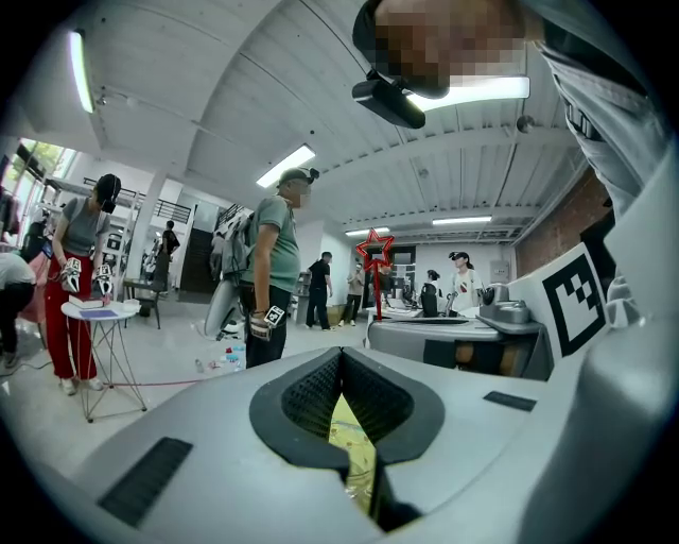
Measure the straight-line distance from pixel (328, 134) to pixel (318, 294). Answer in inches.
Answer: 122.6 inches.
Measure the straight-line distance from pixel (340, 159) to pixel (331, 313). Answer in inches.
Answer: 137.3 inches.
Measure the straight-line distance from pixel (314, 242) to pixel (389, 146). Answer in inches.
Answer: 120.6 inches.
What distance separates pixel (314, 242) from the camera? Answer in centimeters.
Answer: 443.2 centimeters.
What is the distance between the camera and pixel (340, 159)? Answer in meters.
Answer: 2.306 meters.
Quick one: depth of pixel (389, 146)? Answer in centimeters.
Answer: 189.7 centimeters.
